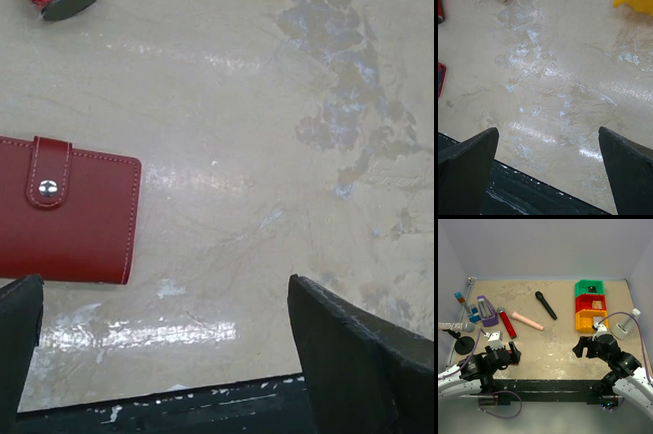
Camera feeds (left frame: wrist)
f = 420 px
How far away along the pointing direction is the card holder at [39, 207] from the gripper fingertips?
7.7 centimetres
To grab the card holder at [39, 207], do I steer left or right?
Left
